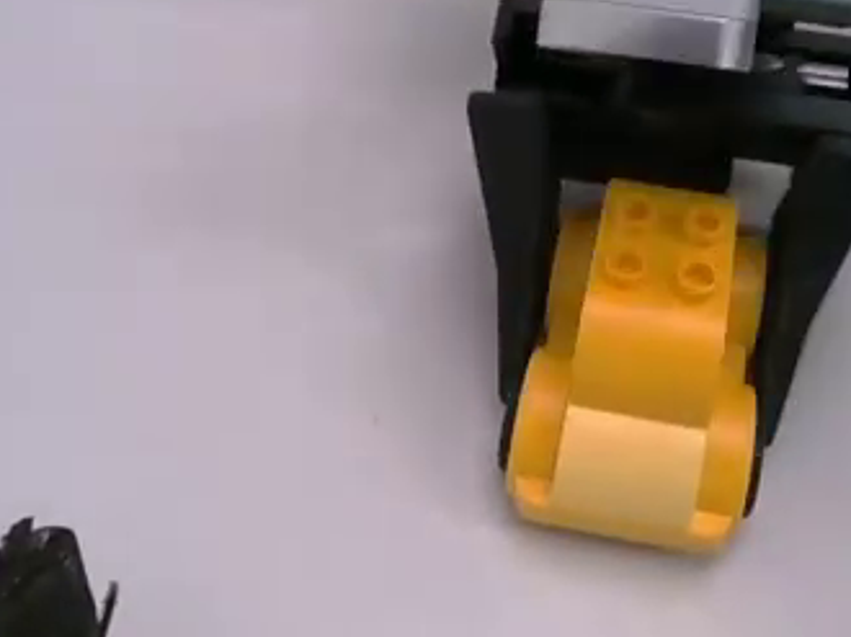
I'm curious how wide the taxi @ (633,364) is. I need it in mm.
50 mm
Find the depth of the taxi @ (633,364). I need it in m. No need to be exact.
0.23 m
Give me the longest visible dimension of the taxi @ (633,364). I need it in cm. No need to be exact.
9 cm
